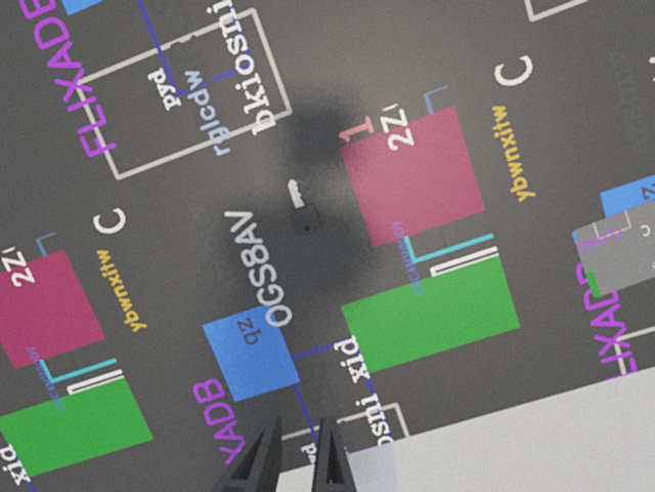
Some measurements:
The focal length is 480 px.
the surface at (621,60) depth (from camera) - 314 mm
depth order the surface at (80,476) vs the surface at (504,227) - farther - the surface at (80,476)
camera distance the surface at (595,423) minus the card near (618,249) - 830 mm
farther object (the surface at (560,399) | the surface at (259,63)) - the surface at (560,399)
